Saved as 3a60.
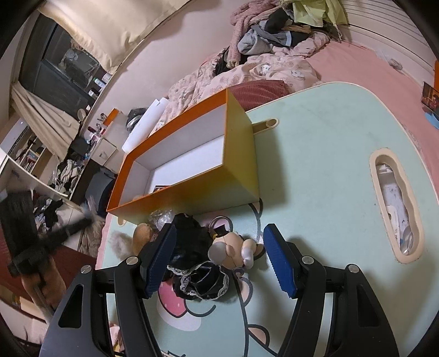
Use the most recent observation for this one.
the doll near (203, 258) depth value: 14 centimeters
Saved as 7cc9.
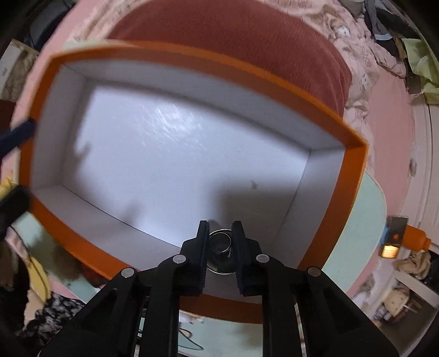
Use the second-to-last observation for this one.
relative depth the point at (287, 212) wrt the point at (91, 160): -141 centimeters
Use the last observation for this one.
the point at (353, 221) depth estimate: 14 centimeters
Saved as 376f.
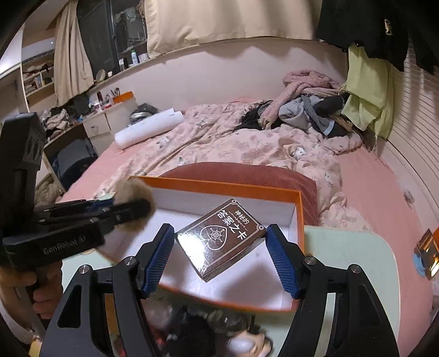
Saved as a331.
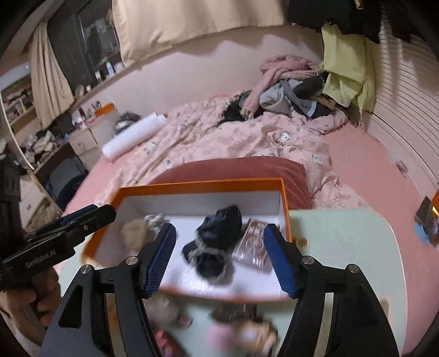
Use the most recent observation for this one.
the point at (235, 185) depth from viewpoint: 20 centimeters
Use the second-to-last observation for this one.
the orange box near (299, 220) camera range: 16 centimeters
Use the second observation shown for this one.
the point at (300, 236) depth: 11 centimeters
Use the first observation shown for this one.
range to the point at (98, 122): 140 centimeters
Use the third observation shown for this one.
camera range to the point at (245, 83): 104 centimeters
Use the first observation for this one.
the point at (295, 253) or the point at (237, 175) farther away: the point at (237, 175)
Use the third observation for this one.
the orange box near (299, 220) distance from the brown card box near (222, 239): 9 centimeters
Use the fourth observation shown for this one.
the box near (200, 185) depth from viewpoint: 21 centimeters
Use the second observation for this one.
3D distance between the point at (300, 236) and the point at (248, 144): 8 centimeters
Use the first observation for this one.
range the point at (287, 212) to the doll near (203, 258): 8 centimeters
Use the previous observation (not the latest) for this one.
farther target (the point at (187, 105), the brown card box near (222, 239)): the point at (187, 105)
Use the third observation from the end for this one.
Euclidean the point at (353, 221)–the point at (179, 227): 18 centimeters
